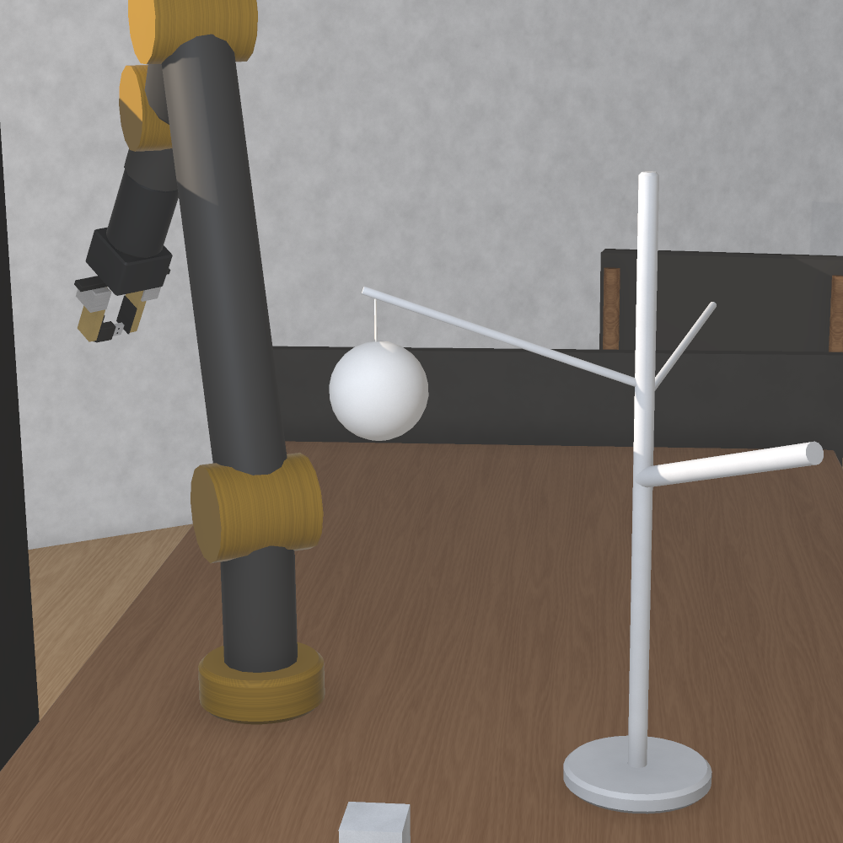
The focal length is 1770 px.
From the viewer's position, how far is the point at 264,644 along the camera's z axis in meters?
1.337

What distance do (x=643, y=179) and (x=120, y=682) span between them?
1.974 feet

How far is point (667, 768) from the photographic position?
3.996 ft

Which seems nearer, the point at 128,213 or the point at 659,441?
the point at 128,213

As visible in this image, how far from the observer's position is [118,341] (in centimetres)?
422.2

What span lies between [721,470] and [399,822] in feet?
0.963

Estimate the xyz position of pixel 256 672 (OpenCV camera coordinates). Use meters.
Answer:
(-0.125, 0.190, 1.341)

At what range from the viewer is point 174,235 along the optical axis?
4.234 meters

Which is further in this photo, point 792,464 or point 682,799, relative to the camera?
point 682,799

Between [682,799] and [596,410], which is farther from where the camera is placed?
[596,410]

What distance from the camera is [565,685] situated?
4.598ft

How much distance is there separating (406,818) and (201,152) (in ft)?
1.715

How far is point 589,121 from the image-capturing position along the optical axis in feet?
15.517

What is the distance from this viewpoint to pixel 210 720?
1342 millimetres

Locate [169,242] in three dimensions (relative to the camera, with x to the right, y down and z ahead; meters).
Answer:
(-0.602, -0.427, 4.232)

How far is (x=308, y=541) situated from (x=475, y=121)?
335.0 centimetres

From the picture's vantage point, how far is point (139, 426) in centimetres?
429.1
